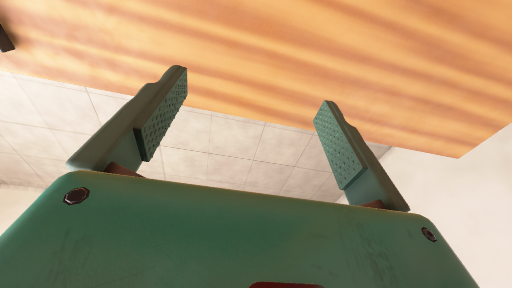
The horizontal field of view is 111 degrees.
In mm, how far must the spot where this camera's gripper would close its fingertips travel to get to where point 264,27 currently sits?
213

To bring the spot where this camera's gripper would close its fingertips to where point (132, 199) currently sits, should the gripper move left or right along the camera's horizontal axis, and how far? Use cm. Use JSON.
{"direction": "left", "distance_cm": 2.9}

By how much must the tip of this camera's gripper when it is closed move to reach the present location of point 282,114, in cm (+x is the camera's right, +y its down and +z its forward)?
(5.9, -2.9, 26.1)

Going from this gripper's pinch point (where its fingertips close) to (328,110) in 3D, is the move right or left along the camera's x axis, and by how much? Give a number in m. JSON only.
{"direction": "right", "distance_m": 0.053}

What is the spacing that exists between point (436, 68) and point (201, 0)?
42.9cm

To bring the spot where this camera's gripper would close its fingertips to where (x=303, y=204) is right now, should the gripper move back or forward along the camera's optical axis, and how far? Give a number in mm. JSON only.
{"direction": "back", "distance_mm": 90}

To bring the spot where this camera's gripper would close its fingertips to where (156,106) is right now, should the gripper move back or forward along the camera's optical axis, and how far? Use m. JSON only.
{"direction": "back", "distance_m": 0.054}

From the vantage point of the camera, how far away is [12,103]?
54.65 inches

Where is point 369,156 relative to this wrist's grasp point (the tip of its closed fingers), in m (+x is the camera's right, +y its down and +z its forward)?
(0.062, 0.043, -0.043)

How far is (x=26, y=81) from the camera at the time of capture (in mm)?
1271

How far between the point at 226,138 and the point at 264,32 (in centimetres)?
137.8

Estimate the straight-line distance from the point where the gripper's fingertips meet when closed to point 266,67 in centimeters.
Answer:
21.9

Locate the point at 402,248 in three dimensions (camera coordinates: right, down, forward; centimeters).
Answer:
(4.0, 2.8, 4.9)

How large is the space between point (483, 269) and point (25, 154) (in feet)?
12.080

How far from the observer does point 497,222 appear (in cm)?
100.3

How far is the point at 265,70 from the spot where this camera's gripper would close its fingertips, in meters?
0.221

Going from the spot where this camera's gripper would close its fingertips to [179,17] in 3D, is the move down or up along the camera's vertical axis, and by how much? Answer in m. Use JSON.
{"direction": "up", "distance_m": 0.161}

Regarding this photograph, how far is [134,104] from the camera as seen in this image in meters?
0.083

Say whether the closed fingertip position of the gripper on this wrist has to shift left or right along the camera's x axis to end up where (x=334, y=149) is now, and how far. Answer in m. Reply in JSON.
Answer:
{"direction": "right", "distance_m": 0.051}

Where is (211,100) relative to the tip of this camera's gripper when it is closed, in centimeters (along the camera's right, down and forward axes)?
(-9.4, -5.5, 23.7)
